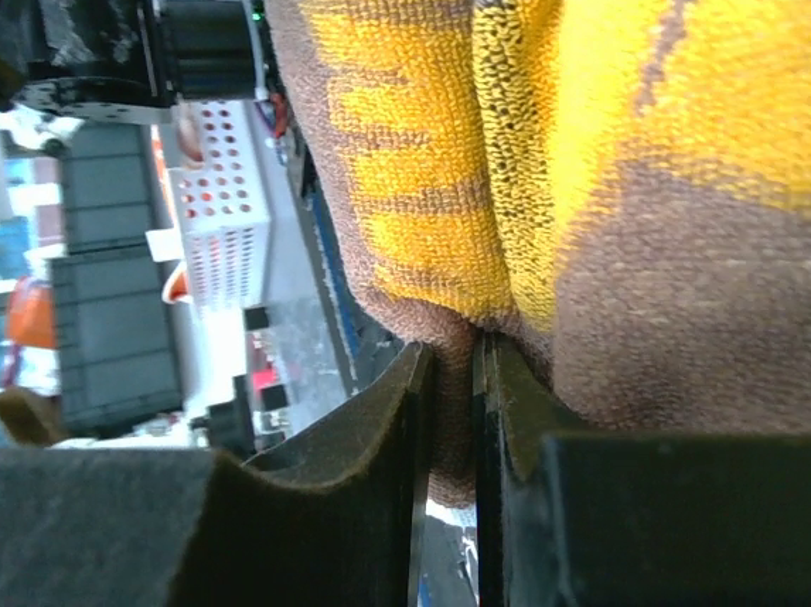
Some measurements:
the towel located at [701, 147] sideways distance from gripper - 3.6 cm to the right
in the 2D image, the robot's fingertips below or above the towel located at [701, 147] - below
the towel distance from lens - 8.3 cm
